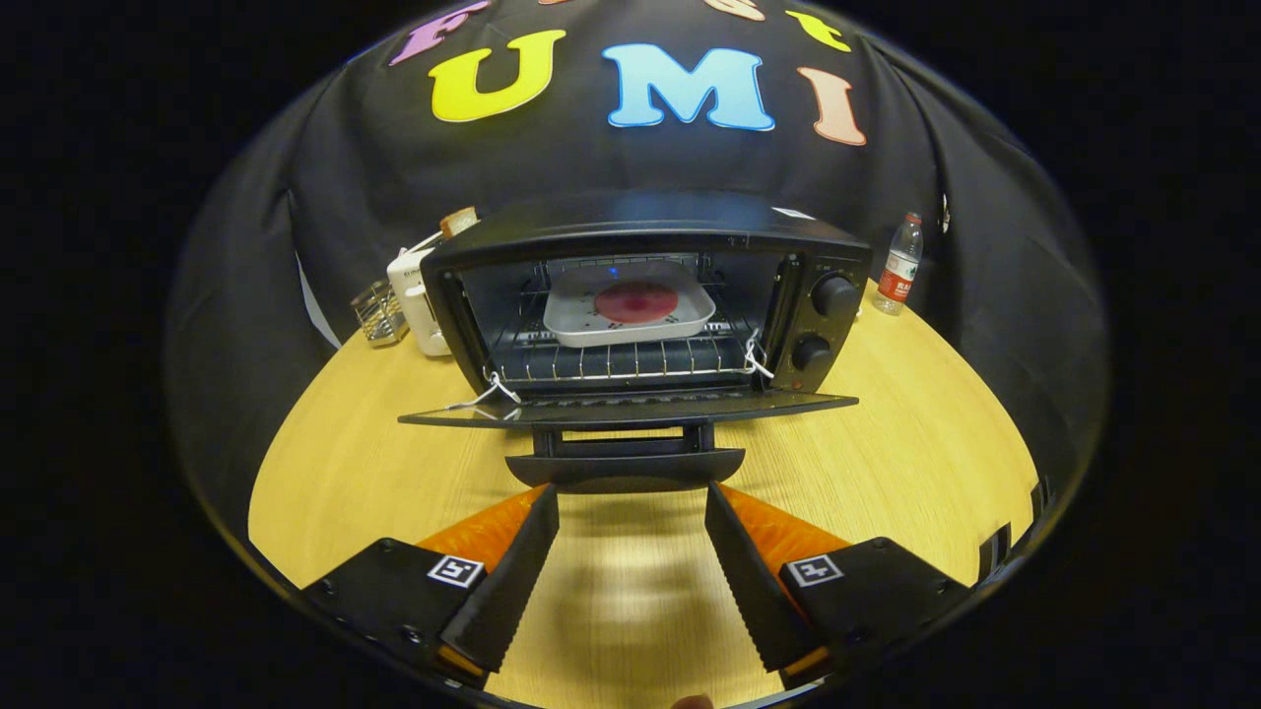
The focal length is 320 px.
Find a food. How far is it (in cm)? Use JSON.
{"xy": [636, 301], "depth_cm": 28.4}
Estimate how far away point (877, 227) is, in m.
0.615
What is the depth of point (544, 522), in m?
0.119
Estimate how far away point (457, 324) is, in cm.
19.3
